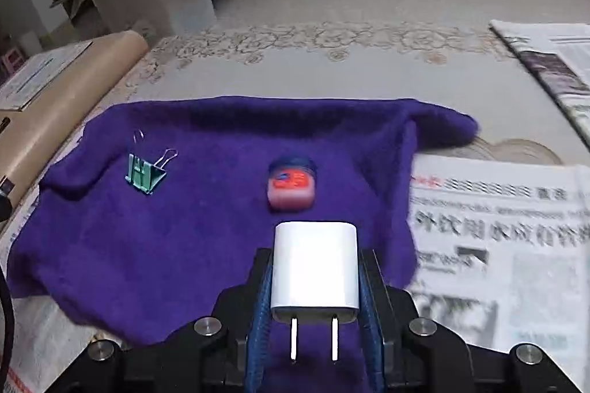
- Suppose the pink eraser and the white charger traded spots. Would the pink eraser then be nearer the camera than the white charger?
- Yes.
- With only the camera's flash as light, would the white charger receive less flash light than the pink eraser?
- No.
